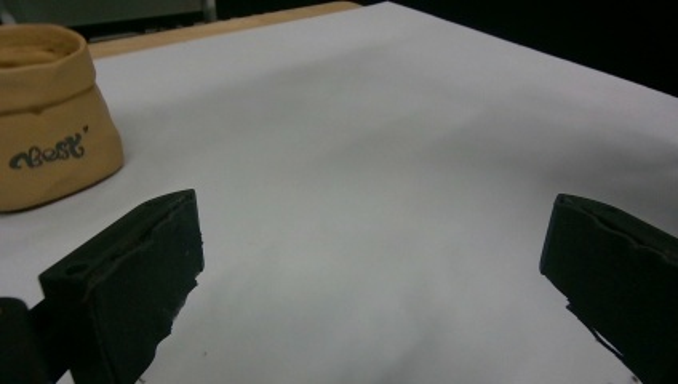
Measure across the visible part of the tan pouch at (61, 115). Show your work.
Physical size ≈ 9.8 cm
Opposite edges: (61, 27), (61, 195)
Size in the image = 195 − 27 = 168 px
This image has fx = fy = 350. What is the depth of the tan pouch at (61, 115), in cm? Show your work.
Depth = focal length × physical size / size in the image = 350 × 9.8 / 168 = 20.4 cm
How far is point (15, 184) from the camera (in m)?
0.183
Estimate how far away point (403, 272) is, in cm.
19.1
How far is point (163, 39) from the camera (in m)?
0.445
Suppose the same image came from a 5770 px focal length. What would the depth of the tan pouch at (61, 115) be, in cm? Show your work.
Depth = focal length × physical size / size in the image = 5770 × 9.8 / 168 = 336.6 cm
